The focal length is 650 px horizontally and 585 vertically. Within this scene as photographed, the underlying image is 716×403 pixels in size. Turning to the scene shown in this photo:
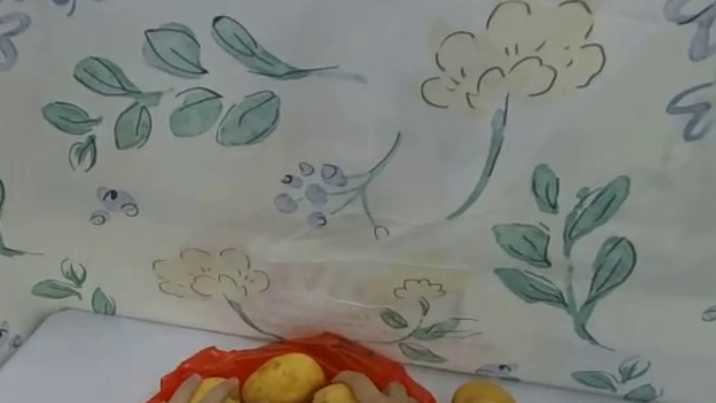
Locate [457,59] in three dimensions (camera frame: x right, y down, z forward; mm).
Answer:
(77, -121, 532)

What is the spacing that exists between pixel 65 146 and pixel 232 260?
202 mm

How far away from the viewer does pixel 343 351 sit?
2.202ft

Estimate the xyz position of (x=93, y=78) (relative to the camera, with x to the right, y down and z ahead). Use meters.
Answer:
(-0.230, -0.118, 0.571)

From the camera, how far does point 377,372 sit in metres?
0.675

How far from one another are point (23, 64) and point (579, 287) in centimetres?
54.7

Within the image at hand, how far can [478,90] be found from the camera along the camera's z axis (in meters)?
0.538

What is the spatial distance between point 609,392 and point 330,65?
499 mm

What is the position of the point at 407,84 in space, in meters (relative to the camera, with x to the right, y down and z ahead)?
(0.039, -0.103, 0.544)

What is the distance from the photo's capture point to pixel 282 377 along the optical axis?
616 mm

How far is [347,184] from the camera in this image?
60.3 centimetres

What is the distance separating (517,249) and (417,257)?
0.093 metres

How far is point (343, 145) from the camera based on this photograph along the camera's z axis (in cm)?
58.0

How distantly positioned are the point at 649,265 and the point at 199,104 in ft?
1.426

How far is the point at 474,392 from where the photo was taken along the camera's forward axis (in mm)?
635

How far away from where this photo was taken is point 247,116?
565 mm

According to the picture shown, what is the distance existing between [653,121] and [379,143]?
216mm

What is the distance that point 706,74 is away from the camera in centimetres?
51.1
